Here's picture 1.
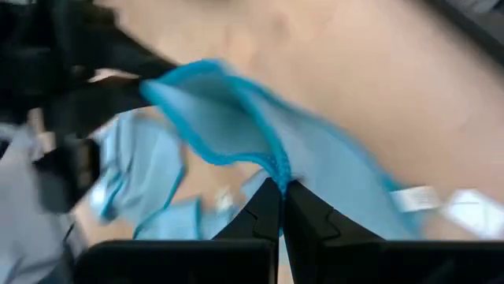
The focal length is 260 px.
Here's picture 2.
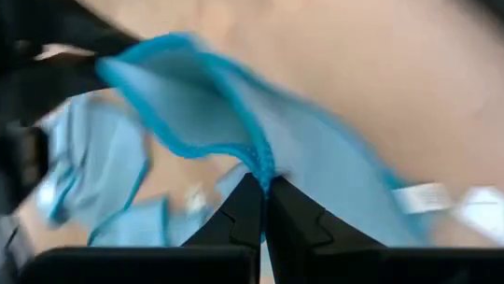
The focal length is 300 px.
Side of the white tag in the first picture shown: right.
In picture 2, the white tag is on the right.
